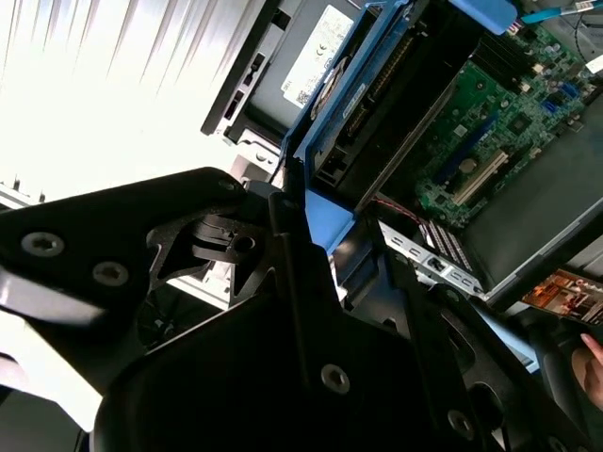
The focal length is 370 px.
Need the closer of pixel (501,352) and pixel (554,345) to the camera. -> pixel (501,352)
Could you tell me how far apart pixel (431,48) and pixel (554,345) really are in metres? Leave out the unit. -> 0.636
distance from camera to pixel (455,321) in metres? Leave out the unit. -> 0.113
Which is further off, pixel (476,385) or pixel (508,158)? -> pixel (508,158)
Is pixel (431,48) farther from the camera than pixel (359,329), or is it the other way around? -> pixel (431,48)
Distance, pixel (508,158) to pixel (501,352) in metres? Leave out the unit. -> 0.433
Now find how far pixel (476,385) is from pixel (455,321). Answer in metres. Leave out the unit. -> 0.018
